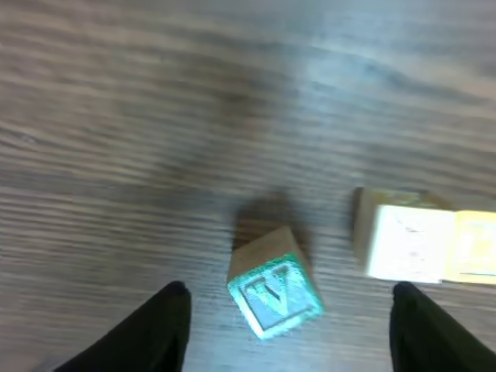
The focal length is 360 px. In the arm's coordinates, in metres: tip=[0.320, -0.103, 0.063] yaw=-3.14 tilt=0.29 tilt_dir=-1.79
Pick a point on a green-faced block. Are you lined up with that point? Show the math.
Green-faced block: at (275, 287)
Going straight down, the gripper lands at: (275, 244)
Error right in the image ~ 0.000 m
Error up in the image ~ -0.013 m
Image right, in the arm's axes = (cos(yaw), sin(yaw)) = (cos(-3.14), sin(-3.14)) = (-1.000, -0.002)
Image up, in the arm's axes = (-sin(yaw), cos(yaw)) = (0.002, -1.000)
Move = error right * image right + error up * image up = 0.000 * (-1.000, -0.002) + (-0.013) * (0.002, -1.000) = (0.000, 0.013) m
Goal = tip + move = (0.320, -0.103) + (0.000, 0.013) = (0.320, -0.090) m
Length of the move = sqrt(0.000**2 + 0.013**2) = 0.013 m
Lined up (within 0.02 m)? 0.013 < 0.02, so yes
